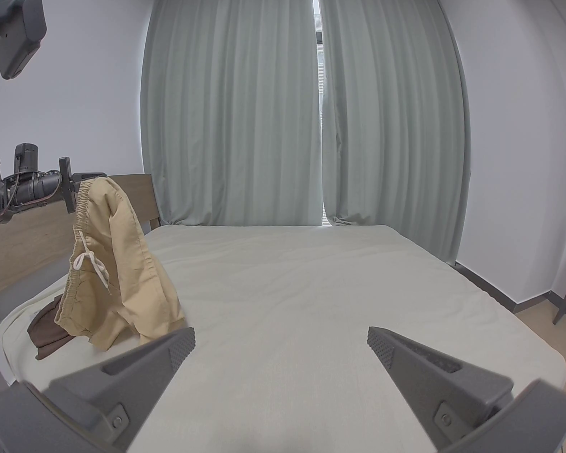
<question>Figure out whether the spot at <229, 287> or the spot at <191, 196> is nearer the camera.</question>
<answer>The spot at <229, 287>.</answer>
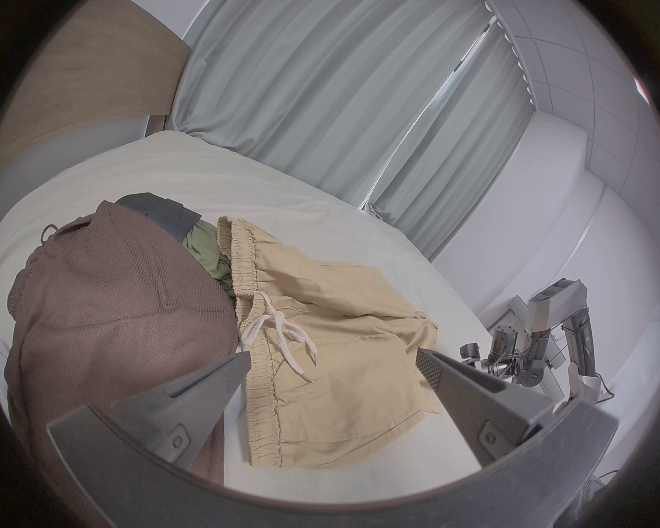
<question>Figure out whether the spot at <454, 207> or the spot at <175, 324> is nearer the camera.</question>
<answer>The spot at <175, 324>.</answer>
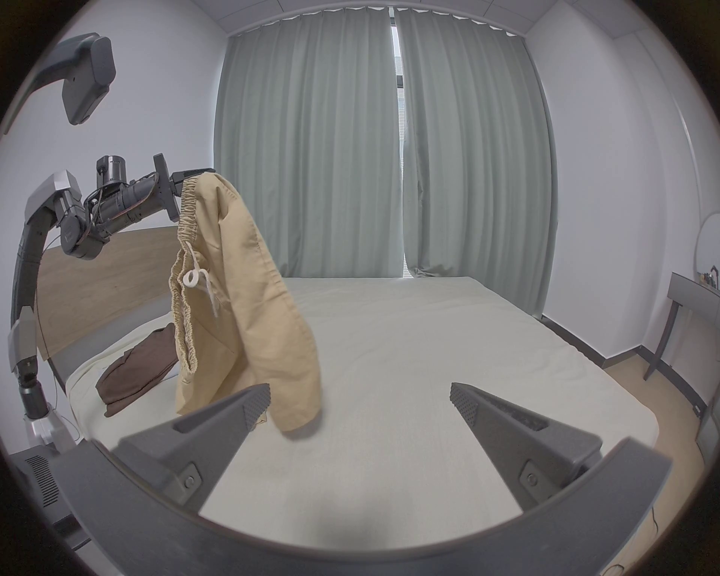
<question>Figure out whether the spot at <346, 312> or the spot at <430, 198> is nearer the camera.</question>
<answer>The spot at <346, 312>.</answer>
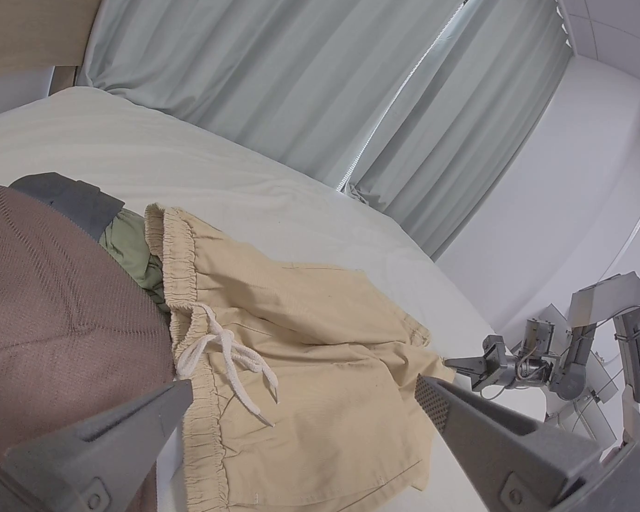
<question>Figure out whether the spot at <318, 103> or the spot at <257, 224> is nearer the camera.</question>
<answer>The spot at <257, 224>.</answer>
